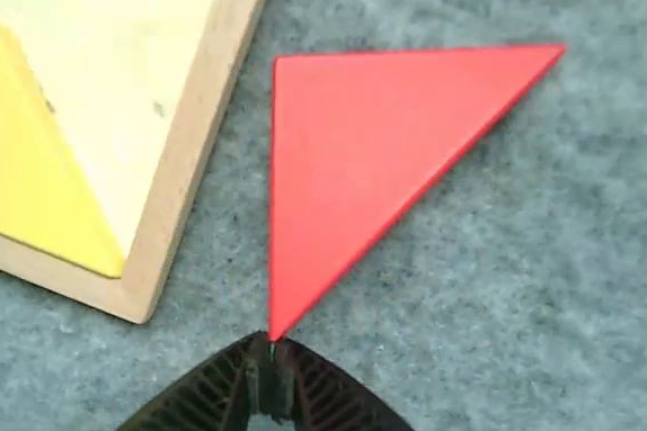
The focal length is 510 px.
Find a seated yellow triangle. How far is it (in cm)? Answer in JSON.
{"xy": [8, 176], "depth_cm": 12.8}
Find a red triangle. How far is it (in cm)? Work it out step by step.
Location: (372, 125)
Opposite edges: (281, 57), (420, 195)
Apparent span = √((420 - 281)² + (195 - 57)²) = 196 px
Real span ≈ 4.7 cm
Depth = focal length × real span / apparent span = 510 × 4.7 / 196 = 12.2 cm
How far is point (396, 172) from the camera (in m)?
0.12
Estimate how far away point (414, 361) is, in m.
0.14
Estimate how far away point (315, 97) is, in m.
0.12
